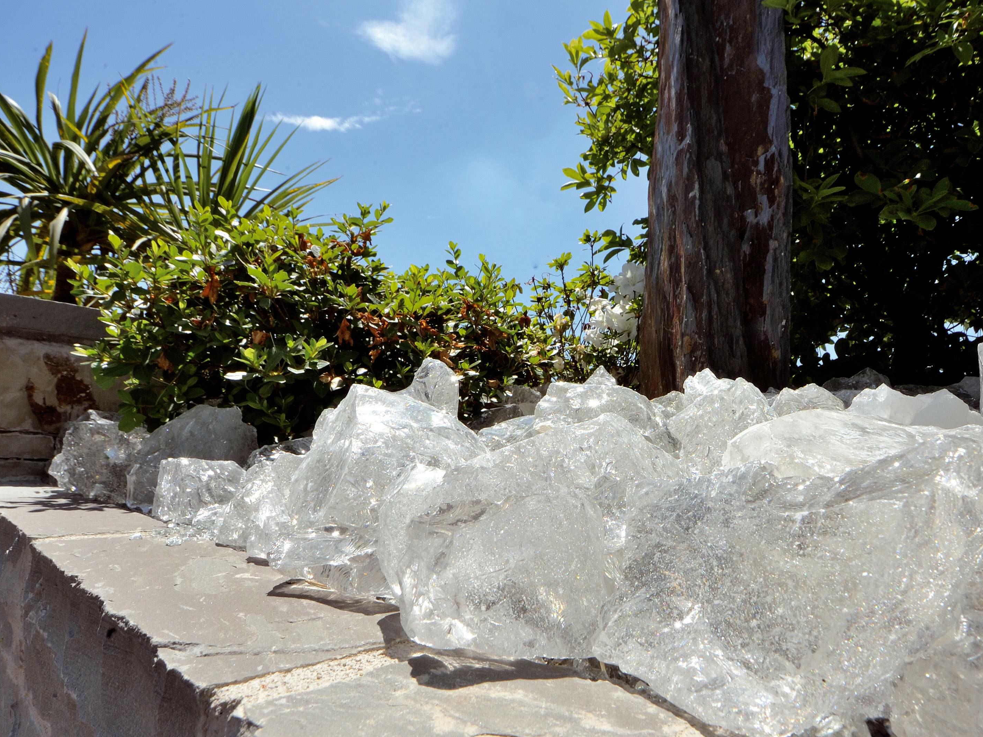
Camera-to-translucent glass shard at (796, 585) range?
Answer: 45.7 cm
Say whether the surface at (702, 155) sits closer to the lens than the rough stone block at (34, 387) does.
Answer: Yes
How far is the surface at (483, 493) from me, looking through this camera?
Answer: 54.1 cm
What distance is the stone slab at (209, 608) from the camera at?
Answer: 59.5 cm
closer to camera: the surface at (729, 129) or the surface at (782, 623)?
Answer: The surface at (782, 623)
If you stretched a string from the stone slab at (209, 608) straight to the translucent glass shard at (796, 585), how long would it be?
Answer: 40.4 cm
